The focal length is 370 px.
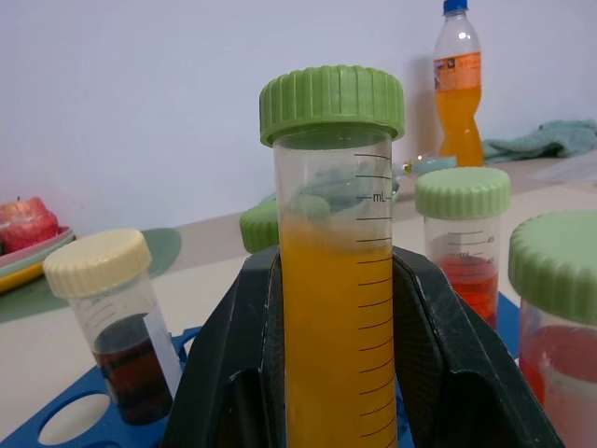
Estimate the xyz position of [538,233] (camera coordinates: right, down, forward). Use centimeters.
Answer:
(5.6, 0.2, 8.6)

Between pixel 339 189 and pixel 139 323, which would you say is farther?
pixel 139 323

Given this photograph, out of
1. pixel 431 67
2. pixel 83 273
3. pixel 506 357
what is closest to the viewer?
pixel 506 357

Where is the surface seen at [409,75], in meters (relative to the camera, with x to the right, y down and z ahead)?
(0.171, -0.233, 0.570)

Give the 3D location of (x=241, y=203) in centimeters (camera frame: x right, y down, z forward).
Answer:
(-8.9, -3.5, 58.1)

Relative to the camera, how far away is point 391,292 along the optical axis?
0.09 m

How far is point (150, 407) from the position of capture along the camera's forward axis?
0.15m

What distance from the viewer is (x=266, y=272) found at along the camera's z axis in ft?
0.28

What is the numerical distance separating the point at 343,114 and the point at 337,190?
0.02m

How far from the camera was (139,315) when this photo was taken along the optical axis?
0.473 ft

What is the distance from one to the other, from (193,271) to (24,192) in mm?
308

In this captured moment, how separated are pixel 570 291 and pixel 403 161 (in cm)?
56.1

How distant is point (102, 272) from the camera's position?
0.13 m

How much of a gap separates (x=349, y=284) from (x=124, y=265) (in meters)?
0.09

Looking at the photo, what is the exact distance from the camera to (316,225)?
8.5 cm

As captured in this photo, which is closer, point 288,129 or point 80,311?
point 288,129

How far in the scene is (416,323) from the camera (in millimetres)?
74

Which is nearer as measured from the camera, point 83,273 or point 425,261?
point 425,261

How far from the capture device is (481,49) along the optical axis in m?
0.57

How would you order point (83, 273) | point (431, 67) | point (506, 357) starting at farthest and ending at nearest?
point (431, 67), point (83, 273), point (506, 357)

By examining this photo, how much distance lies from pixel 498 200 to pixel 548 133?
573 millimetres

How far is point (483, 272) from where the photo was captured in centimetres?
14.3

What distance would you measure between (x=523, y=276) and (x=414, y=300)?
2.5 centimetres
